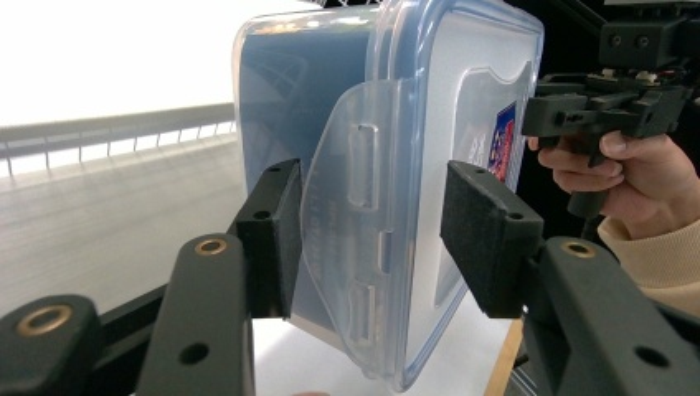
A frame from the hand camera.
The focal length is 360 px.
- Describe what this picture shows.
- A clear plastic container with a latched lid is between the black jaws of a gripper, while a person's hand holds another black gripper device on the right.
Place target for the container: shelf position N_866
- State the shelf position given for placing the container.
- The shelf position is N_866.
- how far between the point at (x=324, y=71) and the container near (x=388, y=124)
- 3.3 centimeters.
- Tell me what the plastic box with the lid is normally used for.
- It is normally used for storing things such as food.
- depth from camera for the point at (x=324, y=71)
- 12.0 centimeters.
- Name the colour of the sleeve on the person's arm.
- The sleeve is beige.
